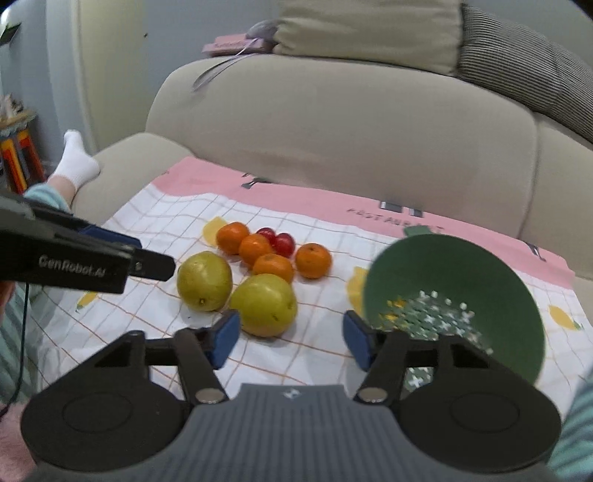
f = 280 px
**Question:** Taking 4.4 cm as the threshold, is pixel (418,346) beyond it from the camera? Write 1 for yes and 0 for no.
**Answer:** 1

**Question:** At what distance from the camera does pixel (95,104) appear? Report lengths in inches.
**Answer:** approx. 52.7 in

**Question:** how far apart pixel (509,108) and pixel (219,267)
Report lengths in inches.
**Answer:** approx. 23.9 in

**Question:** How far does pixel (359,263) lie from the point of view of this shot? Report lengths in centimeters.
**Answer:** approx. 36.4 cm

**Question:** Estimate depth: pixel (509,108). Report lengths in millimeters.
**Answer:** approx. 377 mm

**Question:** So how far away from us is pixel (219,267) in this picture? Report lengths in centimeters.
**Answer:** approx. 29.4 cm

